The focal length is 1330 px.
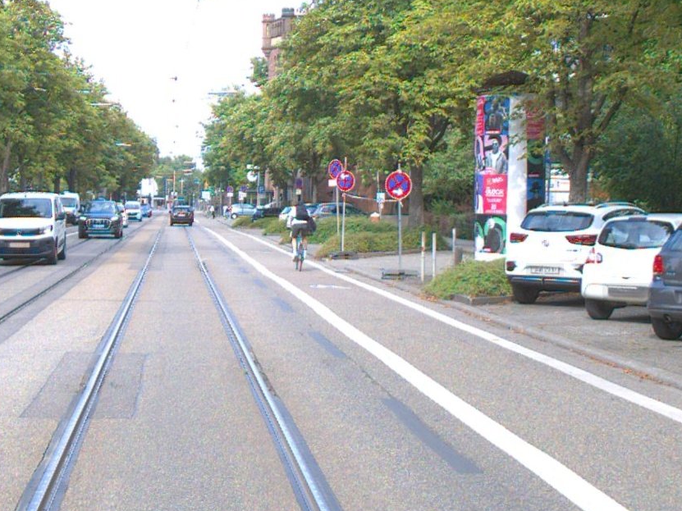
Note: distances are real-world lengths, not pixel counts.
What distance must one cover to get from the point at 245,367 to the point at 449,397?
2.31 metres

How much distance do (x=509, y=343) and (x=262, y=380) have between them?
5150mm

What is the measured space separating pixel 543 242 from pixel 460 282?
2.17 m

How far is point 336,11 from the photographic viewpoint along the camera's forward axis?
44616 millimetres

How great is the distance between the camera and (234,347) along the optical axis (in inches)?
566

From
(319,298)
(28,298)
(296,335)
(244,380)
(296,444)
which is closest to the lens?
(296,444)

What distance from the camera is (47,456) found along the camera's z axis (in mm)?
7920

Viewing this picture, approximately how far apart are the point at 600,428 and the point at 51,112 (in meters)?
69.9

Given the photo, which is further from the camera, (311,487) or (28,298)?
(28,298)

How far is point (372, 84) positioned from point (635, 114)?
1153 centimetres

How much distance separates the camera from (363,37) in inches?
1700

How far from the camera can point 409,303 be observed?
22411mm

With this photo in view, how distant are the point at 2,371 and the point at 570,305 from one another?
39.5ft

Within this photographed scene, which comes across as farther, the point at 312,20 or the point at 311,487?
the point at 312,20

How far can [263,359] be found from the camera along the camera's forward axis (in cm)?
1344

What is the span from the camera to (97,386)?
11112 millimetres

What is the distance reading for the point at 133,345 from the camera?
14.4 metres

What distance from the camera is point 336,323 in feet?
58.9

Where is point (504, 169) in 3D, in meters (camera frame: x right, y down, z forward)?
(3.57, -1.82, 29.75)

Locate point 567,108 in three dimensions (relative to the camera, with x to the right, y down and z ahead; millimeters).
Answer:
(4504, -2812, 27145)

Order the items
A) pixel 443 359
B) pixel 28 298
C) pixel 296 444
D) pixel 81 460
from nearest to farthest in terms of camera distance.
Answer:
pixel 81 460
pixel 296 444
pixel 443 359
pixel 28 298

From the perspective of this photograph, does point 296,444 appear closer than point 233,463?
No

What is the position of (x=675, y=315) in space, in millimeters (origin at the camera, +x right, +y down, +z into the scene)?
(3945, 669, 16352)
